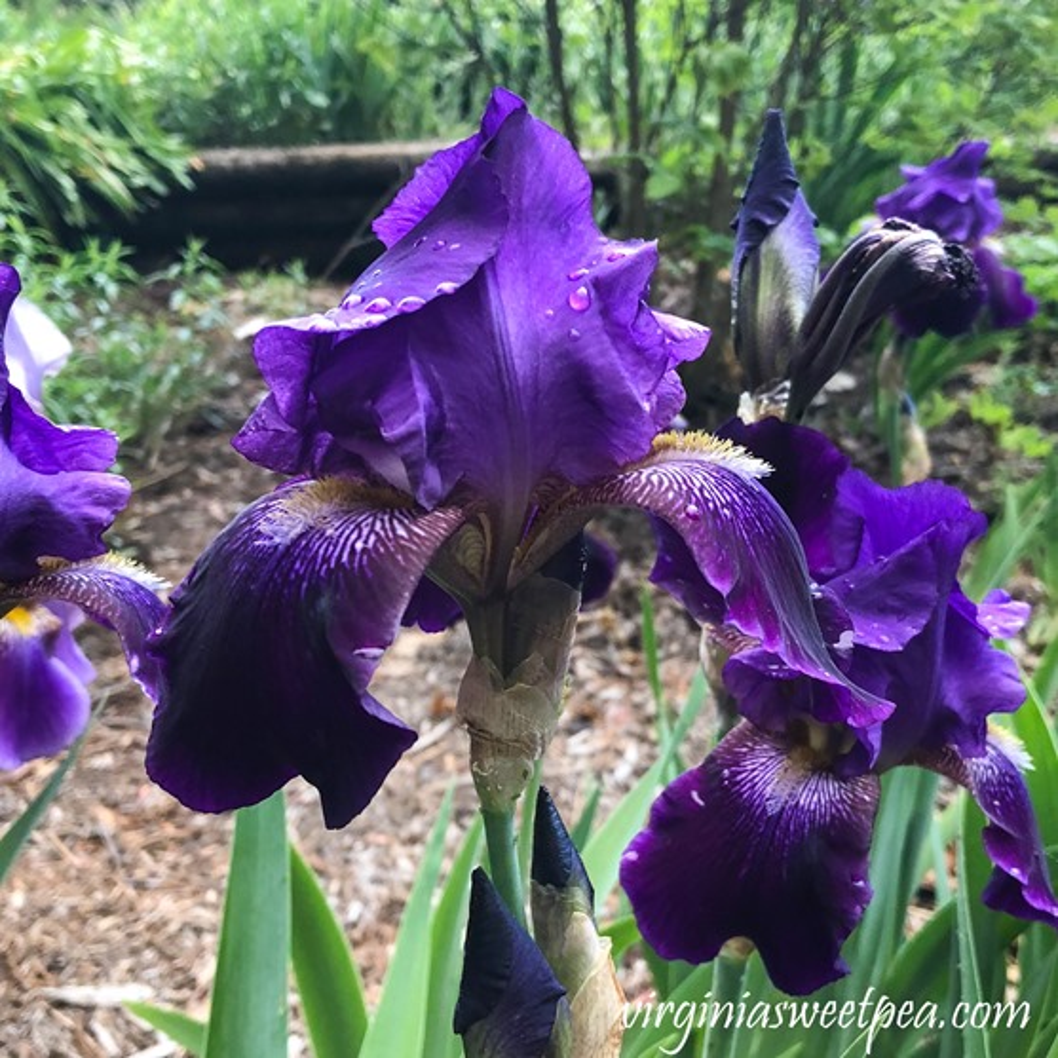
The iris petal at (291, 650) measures 0.045 meters across.
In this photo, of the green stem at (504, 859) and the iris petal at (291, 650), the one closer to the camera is the iris petal.
